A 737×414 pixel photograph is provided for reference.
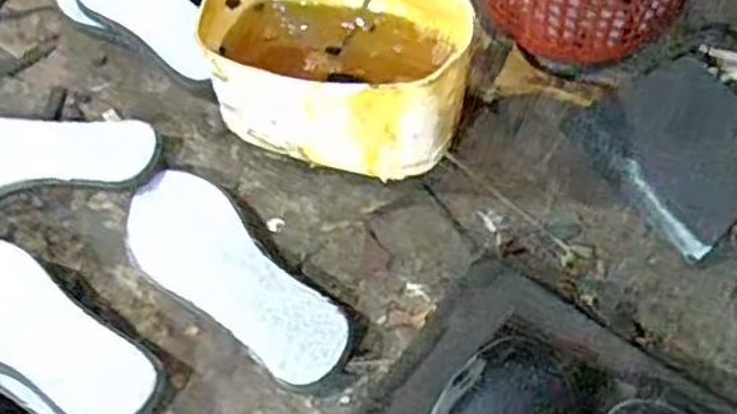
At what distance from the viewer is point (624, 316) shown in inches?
21.93

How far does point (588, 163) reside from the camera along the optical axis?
61.4cm

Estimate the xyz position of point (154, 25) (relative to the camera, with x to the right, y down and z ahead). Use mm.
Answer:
(-194, -164, 680)

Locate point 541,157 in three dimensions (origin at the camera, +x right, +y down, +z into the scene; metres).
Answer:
(0.142, -0.041, 0.623)

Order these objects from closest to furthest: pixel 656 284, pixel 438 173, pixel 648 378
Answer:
1. pixel 648 378
2. pixel 656 284
3. pixel 438 173

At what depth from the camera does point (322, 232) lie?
0.604 m

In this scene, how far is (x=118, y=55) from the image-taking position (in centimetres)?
70.3

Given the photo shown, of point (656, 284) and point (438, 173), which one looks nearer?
point (656, 284)

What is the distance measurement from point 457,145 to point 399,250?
0.362 feet

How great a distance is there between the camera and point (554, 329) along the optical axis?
52.7 cm

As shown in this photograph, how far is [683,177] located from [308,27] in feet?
1.048

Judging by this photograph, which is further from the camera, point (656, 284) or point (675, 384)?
point (656, 284)

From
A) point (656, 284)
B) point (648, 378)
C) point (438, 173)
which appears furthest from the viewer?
point (438, 173)

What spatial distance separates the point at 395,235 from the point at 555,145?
0.508 feet

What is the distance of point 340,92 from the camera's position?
0.521 m

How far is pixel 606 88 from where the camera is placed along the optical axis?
0.636m

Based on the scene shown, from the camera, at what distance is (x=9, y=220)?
24.75 inches

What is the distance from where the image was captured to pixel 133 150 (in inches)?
24.64

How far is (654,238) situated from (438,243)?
0.162 m

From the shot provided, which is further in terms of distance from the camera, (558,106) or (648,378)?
(558,106)

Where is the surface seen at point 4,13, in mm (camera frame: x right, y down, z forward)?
(-364, -193, 747)

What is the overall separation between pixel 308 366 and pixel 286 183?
0.526ft

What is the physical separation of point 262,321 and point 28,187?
23.8cm
